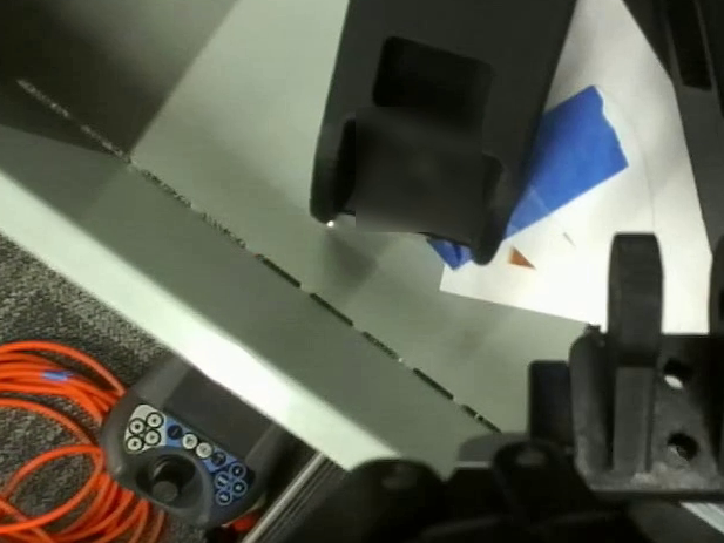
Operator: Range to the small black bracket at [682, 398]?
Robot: 14.2 centimeters
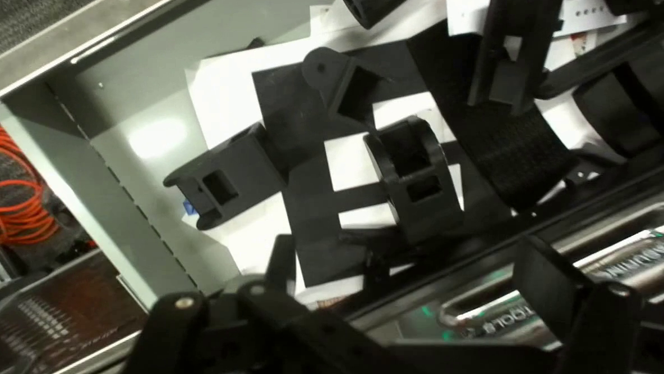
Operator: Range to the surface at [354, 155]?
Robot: 32.5 centimeters
